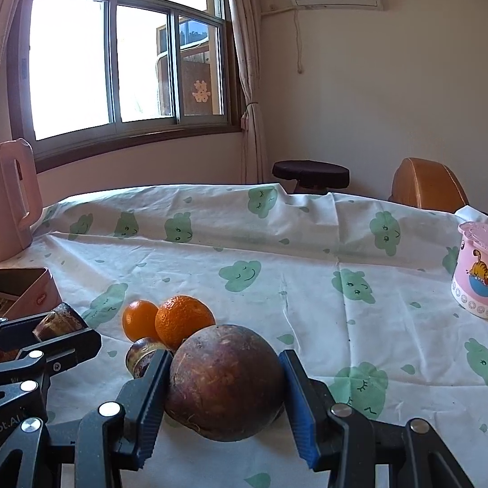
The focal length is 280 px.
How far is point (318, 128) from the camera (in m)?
1.993
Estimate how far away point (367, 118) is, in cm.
172.2
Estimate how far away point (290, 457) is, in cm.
13.3
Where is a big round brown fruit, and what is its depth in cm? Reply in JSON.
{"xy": [225, 392], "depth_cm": 8.9}
